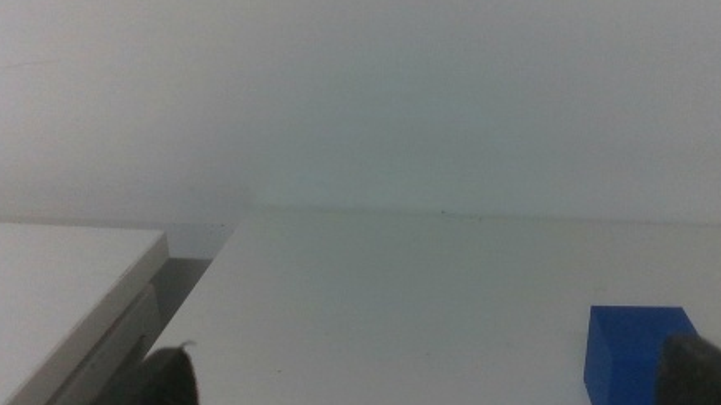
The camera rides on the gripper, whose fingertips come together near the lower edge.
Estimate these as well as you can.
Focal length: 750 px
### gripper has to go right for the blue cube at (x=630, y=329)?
Yep

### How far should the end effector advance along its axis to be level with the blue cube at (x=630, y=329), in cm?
25.1

